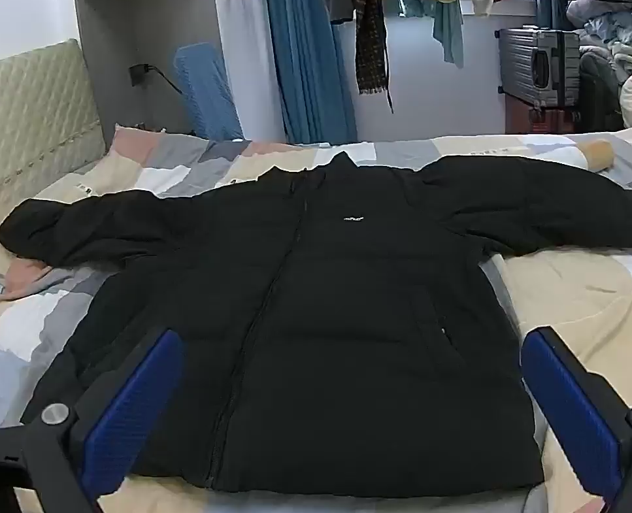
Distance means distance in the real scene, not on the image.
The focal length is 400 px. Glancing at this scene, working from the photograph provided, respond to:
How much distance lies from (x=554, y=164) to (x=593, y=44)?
5.501 ft

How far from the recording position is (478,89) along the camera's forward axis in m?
2.235

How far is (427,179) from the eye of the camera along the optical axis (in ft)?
2.304

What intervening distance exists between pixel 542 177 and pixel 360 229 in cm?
31.8

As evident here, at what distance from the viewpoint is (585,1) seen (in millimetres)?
1420

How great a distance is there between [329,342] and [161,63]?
65.37 inches

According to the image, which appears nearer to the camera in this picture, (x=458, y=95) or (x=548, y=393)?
(x=548, y=393)

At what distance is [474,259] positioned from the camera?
495 millimetres

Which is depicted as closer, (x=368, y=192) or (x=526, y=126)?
(x=368, y=192)

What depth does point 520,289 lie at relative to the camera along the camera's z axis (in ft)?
1.623

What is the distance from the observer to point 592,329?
405mm

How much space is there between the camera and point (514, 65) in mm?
1860

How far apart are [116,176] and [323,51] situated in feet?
5.275

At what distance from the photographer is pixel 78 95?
120.0 cm

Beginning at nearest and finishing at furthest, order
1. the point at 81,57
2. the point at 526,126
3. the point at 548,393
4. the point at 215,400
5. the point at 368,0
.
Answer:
the point at 548,393 → the point at 215,400 → the point at 81,57 → the point at 368,0 → the point at 526,126

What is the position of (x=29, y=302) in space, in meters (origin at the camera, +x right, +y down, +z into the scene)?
(-0.565, 0.106, 0.641)

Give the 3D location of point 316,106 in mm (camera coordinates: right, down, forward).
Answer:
(-5, -903, 2321)

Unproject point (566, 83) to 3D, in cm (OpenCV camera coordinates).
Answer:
(124.6, -84.0, 157.9)

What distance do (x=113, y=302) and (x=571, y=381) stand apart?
602 mm

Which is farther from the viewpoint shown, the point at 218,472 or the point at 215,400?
the point at 215,400

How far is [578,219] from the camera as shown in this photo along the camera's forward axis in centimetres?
52.2

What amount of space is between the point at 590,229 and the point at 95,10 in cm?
178.1

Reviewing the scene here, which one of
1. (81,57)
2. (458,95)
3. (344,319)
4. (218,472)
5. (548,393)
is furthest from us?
(458,95)
